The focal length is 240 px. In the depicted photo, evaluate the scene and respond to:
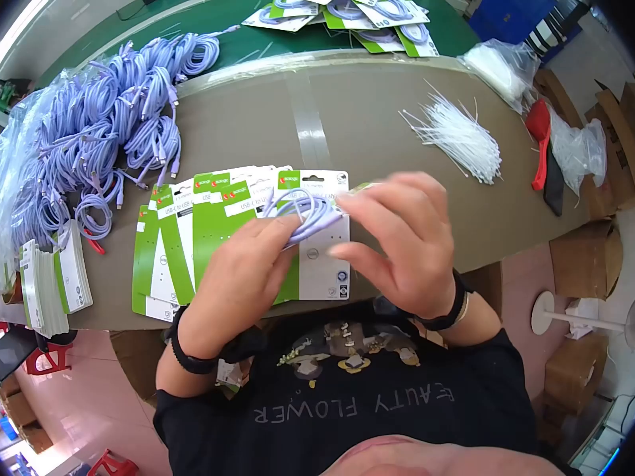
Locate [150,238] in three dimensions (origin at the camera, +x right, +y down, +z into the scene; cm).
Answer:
(-26.2, -0.1, 31.7)

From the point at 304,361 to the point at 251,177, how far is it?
10.21 inches

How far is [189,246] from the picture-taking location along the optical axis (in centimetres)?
31.9

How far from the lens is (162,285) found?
1.023 feet

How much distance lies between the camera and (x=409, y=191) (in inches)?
5.91

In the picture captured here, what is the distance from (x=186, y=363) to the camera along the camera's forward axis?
0.600ft

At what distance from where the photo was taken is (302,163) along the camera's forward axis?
1.124ft

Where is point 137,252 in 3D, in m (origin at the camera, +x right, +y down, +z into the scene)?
(-0.291, 0.022, 0.315)

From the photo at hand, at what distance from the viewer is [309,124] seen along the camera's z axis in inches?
13.79

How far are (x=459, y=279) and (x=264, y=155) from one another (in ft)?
1.029

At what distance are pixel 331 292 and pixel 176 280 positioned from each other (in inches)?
8.90

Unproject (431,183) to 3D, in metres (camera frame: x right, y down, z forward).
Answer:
(0.081, -0.039, 0.156)

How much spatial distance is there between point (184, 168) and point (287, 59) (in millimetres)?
285

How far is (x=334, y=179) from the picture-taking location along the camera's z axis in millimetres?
341

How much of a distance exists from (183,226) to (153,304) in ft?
0.442

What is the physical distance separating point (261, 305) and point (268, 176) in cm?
20.6

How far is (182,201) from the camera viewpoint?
0.324 m

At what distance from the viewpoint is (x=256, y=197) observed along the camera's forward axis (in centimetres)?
33.0
